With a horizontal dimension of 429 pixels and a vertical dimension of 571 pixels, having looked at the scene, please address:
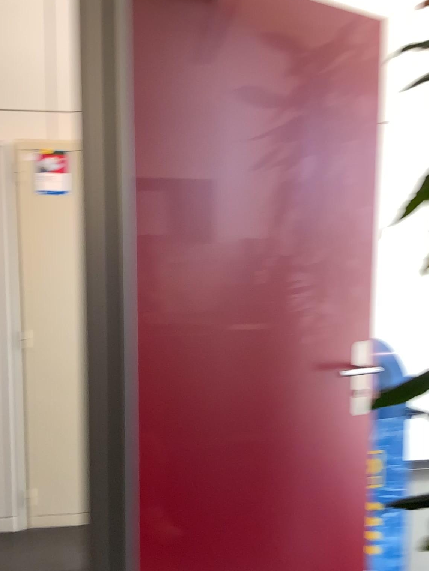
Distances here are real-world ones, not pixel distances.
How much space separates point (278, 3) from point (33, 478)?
2417 mm

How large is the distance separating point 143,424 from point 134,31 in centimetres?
93

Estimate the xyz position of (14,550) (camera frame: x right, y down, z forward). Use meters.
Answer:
(-0.92, 1.22, 2.71)

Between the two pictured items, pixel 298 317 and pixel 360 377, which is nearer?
pixel 298 317

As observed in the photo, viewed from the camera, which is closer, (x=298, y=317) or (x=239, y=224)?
(x=239, y=224)

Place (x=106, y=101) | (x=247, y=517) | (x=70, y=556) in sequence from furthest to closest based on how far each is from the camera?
(x=70, y=556)
(x=247, y=517)
(x=106, y=101)

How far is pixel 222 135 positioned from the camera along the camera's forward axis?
1542 millimetres

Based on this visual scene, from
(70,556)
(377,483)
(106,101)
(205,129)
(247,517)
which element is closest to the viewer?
(106,101)

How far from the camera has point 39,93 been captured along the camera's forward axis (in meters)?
3.29

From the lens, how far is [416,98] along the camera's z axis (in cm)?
363

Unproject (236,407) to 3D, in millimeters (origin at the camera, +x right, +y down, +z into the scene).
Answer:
(59, 333, 1617)

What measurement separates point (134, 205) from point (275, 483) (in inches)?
35.0

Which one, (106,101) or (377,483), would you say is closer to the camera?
(106,101)

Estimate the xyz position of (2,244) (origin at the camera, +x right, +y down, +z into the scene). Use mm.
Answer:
(-1000, -192, 2838)

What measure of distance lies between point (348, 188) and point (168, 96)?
628 mm

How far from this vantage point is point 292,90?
64.9 inches

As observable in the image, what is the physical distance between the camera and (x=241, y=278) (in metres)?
1.60

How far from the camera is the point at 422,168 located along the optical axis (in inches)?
137

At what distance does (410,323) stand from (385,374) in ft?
5.56

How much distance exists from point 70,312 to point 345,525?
5.51 feet

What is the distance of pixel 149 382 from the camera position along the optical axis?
4.85ft

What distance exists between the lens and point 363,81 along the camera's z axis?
1.78 meters

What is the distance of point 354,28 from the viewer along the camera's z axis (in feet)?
5.74
